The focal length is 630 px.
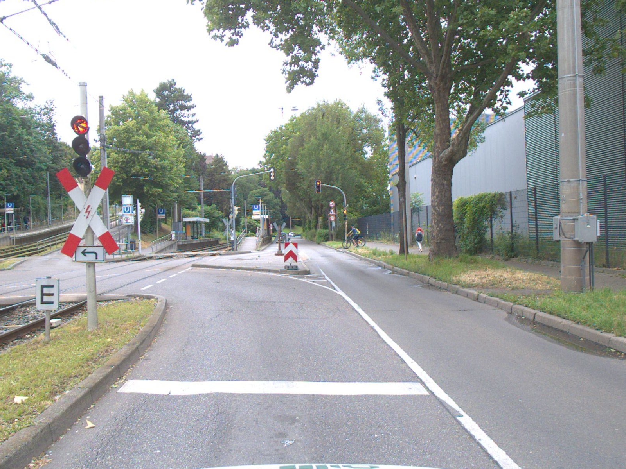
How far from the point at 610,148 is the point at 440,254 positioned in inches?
311

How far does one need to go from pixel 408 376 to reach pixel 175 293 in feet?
33.9

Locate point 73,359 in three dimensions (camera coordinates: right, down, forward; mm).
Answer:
(-2609, 1300, 6830)

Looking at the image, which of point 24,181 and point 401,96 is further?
point 24,181

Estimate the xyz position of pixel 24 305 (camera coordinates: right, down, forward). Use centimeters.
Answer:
(-655, 154, 1416)

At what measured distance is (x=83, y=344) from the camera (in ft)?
25.9

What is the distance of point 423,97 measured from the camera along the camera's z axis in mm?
23173

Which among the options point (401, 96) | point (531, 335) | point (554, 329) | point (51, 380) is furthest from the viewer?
point (401, 96)

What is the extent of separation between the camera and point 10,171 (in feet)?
246

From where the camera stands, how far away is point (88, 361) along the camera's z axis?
21.7 feet

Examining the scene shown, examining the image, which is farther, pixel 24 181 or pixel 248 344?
pixel 24 181

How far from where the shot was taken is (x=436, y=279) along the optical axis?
19.2 meters

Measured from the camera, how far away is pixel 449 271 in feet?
61.9

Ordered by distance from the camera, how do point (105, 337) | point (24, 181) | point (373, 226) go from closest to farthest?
point (105, 337), point (373, 226), point (24, 181)

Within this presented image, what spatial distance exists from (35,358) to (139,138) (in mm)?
54111

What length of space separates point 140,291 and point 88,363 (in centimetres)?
1036

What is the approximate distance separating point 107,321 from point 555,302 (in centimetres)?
774

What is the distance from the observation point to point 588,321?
992cm

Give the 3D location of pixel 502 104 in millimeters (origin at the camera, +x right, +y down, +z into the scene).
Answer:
(6303, -4124, 21166)

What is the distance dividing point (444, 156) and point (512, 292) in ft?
24.5

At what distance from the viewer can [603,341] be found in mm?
9158

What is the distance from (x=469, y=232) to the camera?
101 feet
